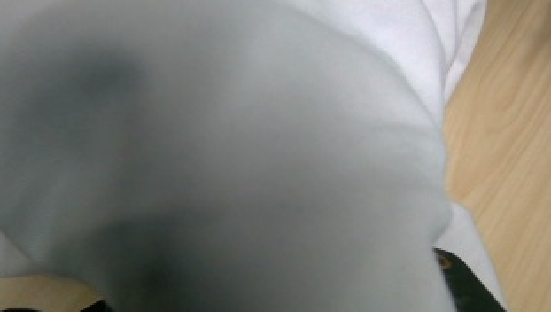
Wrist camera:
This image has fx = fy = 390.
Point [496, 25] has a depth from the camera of 21 centimetres.
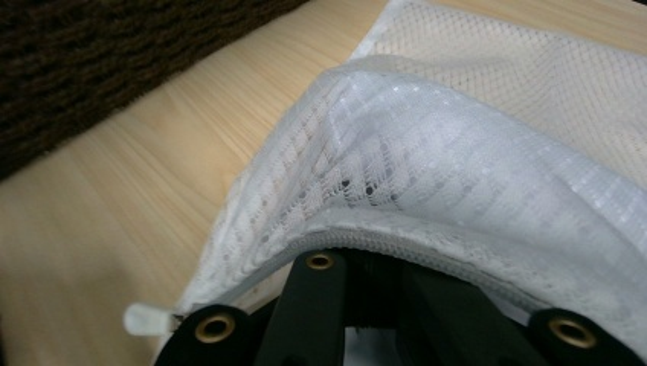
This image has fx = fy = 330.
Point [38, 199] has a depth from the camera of 19 centimetres.
